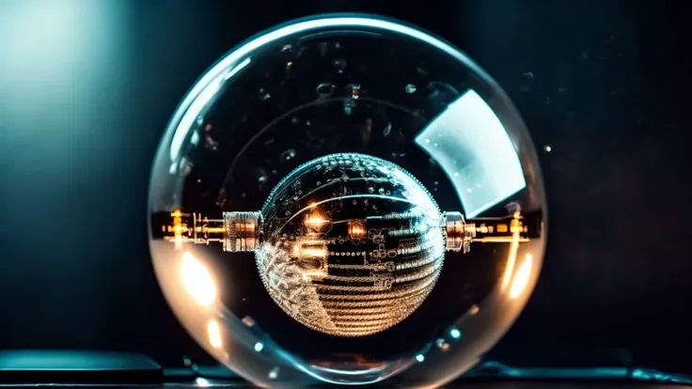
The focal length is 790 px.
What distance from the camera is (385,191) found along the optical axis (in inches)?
18.2

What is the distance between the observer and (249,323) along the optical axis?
0.51m

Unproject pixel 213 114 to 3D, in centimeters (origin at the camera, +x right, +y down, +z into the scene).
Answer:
(-8, -5, 50)

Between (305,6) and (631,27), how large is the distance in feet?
1.04

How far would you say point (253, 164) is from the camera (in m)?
0.51

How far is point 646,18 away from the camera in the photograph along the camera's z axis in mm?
762

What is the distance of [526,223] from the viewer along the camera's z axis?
502 mm

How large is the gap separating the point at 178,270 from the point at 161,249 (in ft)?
0.06

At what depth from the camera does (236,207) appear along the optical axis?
506mm

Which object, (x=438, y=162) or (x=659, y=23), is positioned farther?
(x=659, y=23)

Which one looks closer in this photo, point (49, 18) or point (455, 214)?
point (455, 214)

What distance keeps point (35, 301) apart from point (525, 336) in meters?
0.49

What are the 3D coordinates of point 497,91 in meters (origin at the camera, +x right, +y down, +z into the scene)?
(0.10, -0.07, 0.51)

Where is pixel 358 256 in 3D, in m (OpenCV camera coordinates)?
(0.01, 0.03, 0.45)

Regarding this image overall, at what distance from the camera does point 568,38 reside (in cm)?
76

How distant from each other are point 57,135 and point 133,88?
0.09 metres

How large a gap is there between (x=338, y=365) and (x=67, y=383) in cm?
34

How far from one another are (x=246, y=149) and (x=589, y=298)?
1.47 feet

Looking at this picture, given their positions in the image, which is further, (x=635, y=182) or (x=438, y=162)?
(x=635, y=182)

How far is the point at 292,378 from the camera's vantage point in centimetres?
50

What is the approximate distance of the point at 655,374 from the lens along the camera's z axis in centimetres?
78
